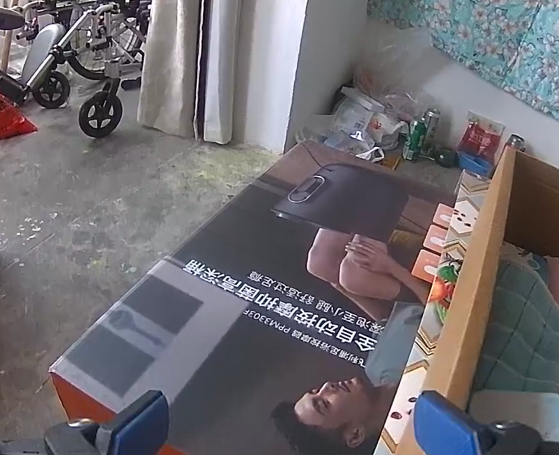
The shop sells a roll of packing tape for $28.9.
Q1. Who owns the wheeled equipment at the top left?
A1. The photo doesn't show who owns it.

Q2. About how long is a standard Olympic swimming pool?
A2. An Olympic swimming pool is 50 metres long.

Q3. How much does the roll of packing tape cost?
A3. $28.9

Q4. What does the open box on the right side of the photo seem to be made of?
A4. Brown cardboard

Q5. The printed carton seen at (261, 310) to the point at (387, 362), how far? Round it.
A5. 12 centimetres

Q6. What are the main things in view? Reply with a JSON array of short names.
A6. ["large printed box", "open box", "quilted fabric", "curtain", "wheeled equipment", "green can", "plastic bags", "floral cloth", "gripper fingers"]

